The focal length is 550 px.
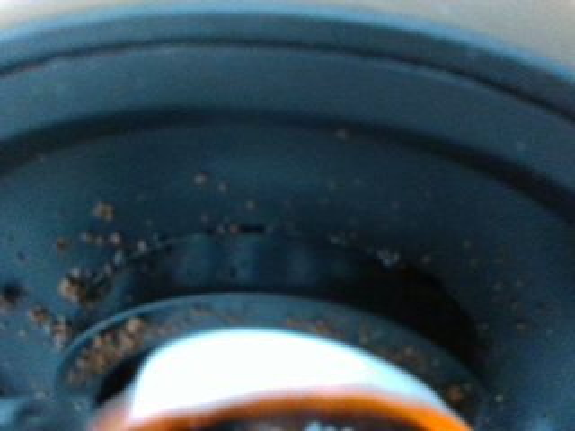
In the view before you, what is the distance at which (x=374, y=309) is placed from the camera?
59mm

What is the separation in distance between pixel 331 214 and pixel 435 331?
0.059 ft

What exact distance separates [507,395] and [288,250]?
42mm

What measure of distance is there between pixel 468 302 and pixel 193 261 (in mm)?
33

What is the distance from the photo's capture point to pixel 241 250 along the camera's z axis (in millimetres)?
60

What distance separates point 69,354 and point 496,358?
0.179 ft

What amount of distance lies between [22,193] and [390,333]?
0.042 meters

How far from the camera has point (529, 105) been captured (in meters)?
0.041

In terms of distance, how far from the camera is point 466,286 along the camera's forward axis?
0.065 metres

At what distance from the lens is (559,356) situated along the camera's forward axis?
72 millimetres

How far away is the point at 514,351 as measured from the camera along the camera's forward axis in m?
0.072

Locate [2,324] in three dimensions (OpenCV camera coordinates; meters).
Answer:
(-0.041, 0.015, 0.077)

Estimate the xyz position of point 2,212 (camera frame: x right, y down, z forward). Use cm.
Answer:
(-3.3, 0.0, 6.2)

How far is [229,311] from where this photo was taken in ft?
0.195

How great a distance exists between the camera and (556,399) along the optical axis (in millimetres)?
79

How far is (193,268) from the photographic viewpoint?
0.061 m

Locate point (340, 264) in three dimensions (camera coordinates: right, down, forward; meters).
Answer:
(0.005, 0.006, 0.061)
